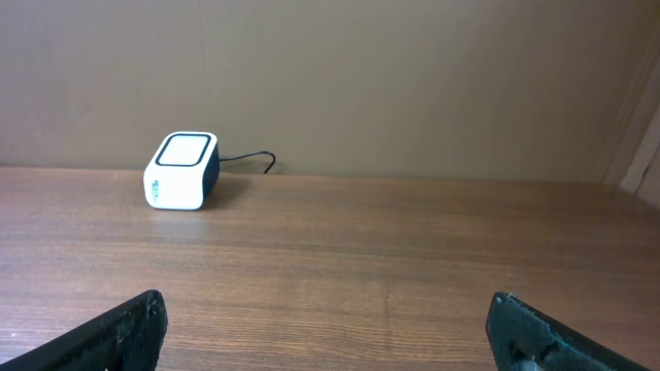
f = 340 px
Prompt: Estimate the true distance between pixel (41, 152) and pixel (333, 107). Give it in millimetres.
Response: About 573 mm, straight-line.

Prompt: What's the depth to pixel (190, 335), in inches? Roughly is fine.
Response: Close to 12 in.

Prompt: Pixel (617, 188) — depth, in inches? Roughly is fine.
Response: Close to 25 in.

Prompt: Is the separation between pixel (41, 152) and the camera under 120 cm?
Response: yes

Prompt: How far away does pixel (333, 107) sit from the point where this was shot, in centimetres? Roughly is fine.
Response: 60 cm, roughly.

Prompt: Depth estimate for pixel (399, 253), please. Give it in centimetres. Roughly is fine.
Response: 43 cm from the camera.

